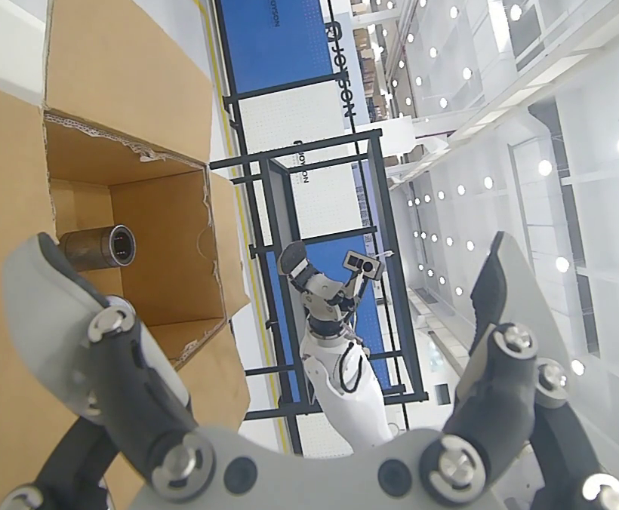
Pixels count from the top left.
(1) please estimate depth for the spot at column 574, row 62
A) 374 cm B) 241 cm C) 897 cm D) 579 cm
Solution: A
(2) What distance separates the spot at column 319, row 265 from the camera?
A) 159 cm B) 333 cm C) 698 cm D) 1464 cm
Solution: B
(3) i need the depth for the spot at column 432, row 75
A) 369 cm B) 537 cm
Solution: B
(4) Tell me the distance from the camera to the cylinder at column 97, row 247.
A) 43 cm B) 90 cm
Solution: A
(5) How far is the spot at column 47, row 480 from me, looking through this camera?
A) 8 cm B) 15 cm
Solution: A
(6) How far off is the spot at column 261, row 17 from whoever took this picture?
A) 504 cm B) 312 cm C) 814 cm D) 1314 cm
Solution: B
(7) If you measured from the camera, would the spot at column 592, row 97 or the spot at column 130, row 297 be closer?
A) the spot at column 592, row 97 B) the spot at column 130, row 297
Solution: B
